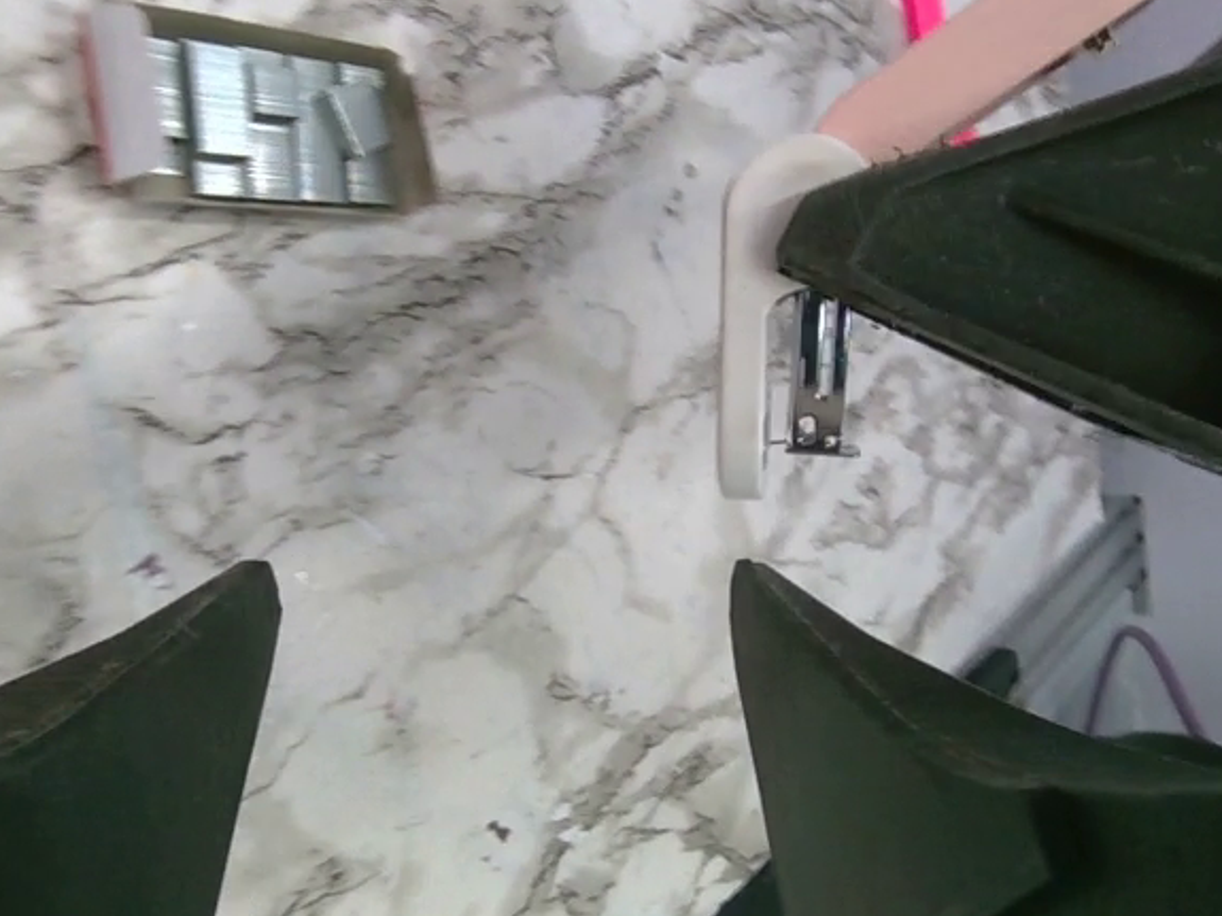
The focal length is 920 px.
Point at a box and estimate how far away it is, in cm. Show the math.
Position in the image: (253, 115)
Endpoints: (90, 99), (418, 120)
Apparent size = √((418 - 90)² + (120 - 99)²) = 329 px
Real size ≈ 7.8 cm
Depth = focal length × real size / apparent size = 920 × 7.8 / 329 = 21.8 cm
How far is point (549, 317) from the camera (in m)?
0.286
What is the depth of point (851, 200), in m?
0.151
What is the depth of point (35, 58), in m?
0.190
